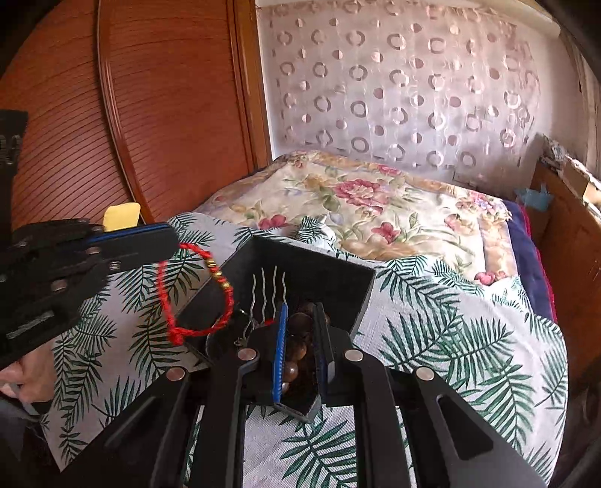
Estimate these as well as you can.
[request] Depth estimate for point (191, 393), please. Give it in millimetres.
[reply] 63
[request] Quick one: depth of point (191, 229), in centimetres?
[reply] 36.1
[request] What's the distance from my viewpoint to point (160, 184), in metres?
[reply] 0.798
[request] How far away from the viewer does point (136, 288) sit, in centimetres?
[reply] 26.7
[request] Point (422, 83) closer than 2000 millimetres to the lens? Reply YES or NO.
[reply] YES.
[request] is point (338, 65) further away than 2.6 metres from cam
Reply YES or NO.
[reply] NO.
